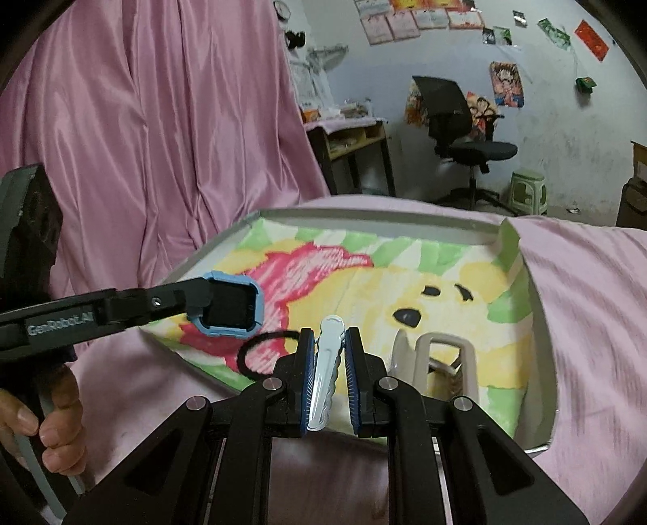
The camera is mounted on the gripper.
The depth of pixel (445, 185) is 1719mm.
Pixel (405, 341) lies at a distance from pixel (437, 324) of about 70mm.
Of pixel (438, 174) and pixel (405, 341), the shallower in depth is pixel (405, 341).
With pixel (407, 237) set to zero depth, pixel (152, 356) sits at -99mm.
